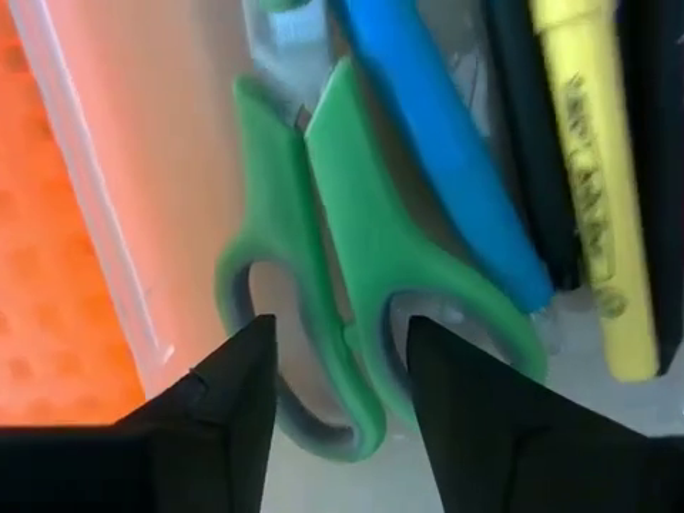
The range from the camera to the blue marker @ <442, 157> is 8.7 cm.
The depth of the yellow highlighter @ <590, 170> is 8.7 cm.
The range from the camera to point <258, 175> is 9.2 cm.
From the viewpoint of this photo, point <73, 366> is 13.5 cm away.
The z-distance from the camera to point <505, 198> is 9.1 cm.
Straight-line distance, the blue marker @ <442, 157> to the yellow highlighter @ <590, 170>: 2.6 cm.
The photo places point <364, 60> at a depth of 8.3 cm.
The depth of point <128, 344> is 13.0 cm.
